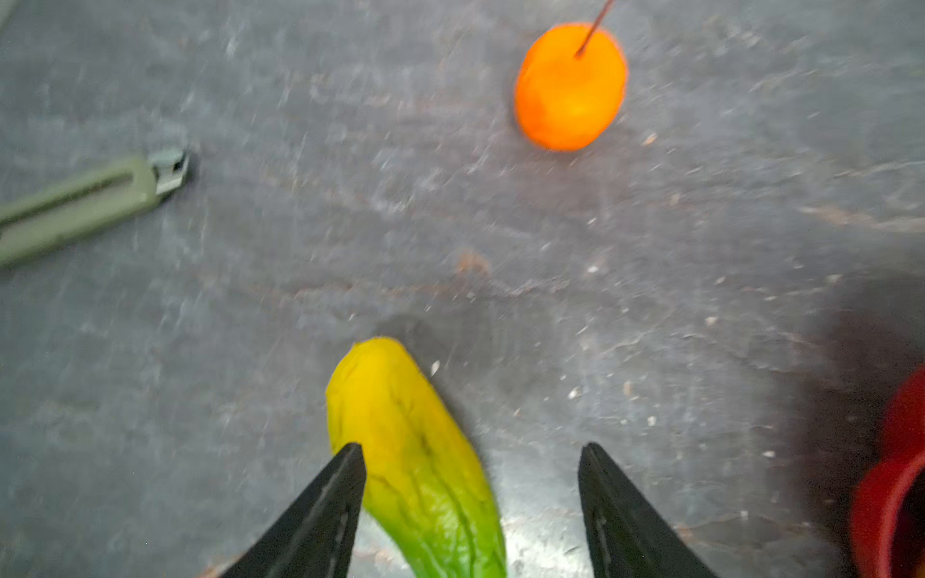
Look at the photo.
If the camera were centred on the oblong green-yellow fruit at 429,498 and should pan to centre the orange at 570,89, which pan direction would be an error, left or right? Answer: left
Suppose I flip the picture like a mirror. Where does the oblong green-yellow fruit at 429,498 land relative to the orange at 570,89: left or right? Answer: right
